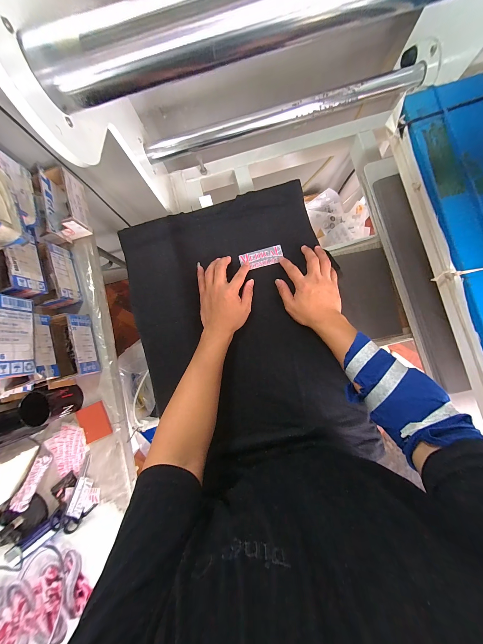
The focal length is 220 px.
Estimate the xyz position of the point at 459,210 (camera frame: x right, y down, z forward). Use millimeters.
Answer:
(321, -163, 328)

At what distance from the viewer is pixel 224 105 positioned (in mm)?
578

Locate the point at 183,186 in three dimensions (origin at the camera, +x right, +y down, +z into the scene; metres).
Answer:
(-0.161, -0.372, 0.614)

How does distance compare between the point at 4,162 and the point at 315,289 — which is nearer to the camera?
the point at 315,289

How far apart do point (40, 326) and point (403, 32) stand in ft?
3.538

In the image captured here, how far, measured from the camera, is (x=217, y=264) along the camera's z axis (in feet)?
1.437

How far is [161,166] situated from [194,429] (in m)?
0.650

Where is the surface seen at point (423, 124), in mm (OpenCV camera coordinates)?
(281, -306, 345)

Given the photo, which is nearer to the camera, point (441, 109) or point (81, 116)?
point (81, 116)

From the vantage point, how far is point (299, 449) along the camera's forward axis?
0.418 metres

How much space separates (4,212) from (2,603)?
0.969 m

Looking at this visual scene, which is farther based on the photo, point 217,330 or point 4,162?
point 4,162

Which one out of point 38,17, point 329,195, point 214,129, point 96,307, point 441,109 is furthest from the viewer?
point 329,195

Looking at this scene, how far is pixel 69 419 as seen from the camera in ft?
1.975

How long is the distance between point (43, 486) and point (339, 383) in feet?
2.655

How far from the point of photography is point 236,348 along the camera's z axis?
0.450 metres

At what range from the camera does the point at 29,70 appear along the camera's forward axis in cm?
17.2

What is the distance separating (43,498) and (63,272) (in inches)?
24.06

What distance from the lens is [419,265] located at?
1.422 feet

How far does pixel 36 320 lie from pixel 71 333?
7.0 centimetres

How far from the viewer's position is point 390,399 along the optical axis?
12.10 inches

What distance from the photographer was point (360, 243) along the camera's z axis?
55.4cm

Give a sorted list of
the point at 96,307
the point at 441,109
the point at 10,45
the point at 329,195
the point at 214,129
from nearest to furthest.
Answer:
1. the point at 10,45
2. the point at 441,109
3. the point at 214,129
4. the point at 96,307
5. the point at 329,195
